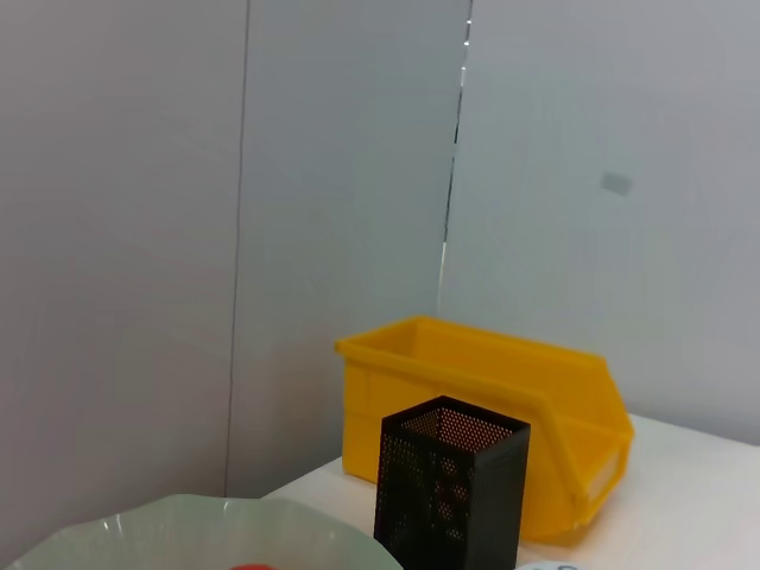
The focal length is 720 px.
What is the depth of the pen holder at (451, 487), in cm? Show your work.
Actual size ≈ 9.4 cm
Opposite edges: (378, 479), (522, 490)
Apparent size = √((522 − 378)² + (490 − 479)²) = 144 px
Distance from the camera = focal length × actual size / apparent size = 720 × 9.4 / 144 = 47.0 cm
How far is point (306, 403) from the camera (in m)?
0.687
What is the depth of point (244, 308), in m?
0.591
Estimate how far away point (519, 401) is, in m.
0.507
